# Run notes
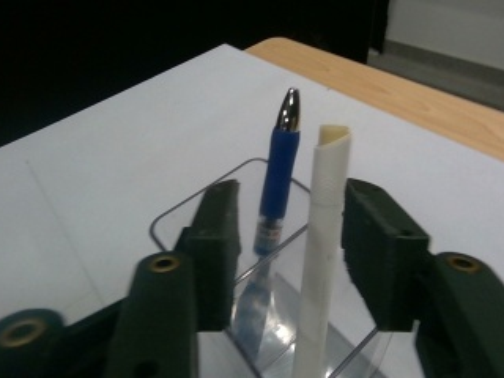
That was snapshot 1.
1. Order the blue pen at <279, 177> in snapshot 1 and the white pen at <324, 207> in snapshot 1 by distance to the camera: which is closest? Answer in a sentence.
Looking at the blue pen at <279, 177> in snapshot 1 and the white pen at <324, 207> in snapshot 1, the camera sits closer to the white pen.
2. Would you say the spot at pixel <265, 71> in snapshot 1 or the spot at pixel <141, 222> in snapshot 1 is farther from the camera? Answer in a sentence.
Checking the spot at pixel <265, 71> in snapshot 1 against the spot at pixel <141, 222> in snapshot 1, the farther from the camera turns out to be the spot at pixel <265, 71> in snapshot 1.
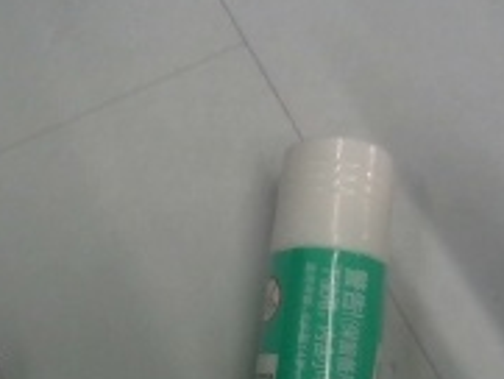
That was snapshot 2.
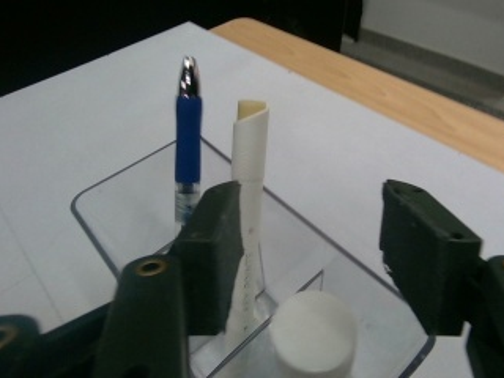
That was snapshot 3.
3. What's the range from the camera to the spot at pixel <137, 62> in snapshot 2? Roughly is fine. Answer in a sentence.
Looking through the camera, the spot at pixel <137, 62> in snapshot 2 is about 17 cm away.
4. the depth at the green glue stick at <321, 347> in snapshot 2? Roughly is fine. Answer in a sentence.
The green glue stick at <321, 347> in snapshot 2 lies at roughly 12 cm from the camera.
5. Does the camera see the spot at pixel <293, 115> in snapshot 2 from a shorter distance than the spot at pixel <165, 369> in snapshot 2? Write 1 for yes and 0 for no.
0
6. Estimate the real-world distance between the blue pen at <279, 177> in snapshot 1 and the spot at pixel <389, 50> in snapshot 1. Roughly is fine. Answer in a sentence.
The segment joining the blue pen at <279, 177> in snapshot 1 and the spot at pixel <389, 50> in snapshot 1 has a length of 190 cm.
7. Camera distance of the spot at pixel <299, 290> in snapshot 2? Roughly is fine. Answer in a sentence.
The estimated depth of the spot at pixel <299, 290> in snapshot 2 from the camera is 12 cm.
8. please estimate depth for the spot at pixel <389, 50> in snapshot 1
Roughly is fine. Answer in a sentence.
The spot at pixel <389, 50> in snapshot 1 is at a depth of 175 cm.
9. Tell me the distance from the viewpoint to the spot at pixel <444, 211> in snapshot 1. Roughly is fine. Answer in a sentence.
The distance from the camera to the spot at pixel <444, 211> in snapshot 1 is 25 cm.
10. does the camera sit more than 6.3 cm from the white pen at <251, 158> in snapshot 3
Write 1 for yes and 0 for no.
1
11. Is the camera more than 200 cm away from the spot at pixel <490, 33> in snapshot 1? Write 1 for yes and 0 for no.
0
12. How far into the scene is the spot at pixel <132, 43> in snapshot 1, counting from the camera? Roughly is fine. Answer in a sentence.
The camera depth at the spot at pixel <132, 43> in snapshot 1 is 58 cm.
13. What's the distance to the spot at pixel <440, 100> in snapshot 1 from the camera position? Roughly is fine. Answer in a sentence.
The distance from the camera to the spot at pixel <440, 100> in snapshot 1 comes out to 38 cm.
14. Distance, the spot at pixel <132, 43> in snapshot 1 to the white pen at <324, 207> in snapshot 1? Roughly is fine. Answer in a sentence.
The white pen at <324, 207> in snapshot 1 lies at a distance from the spot at pixel <132, 43> in snapshot 1 of about 59 cm.
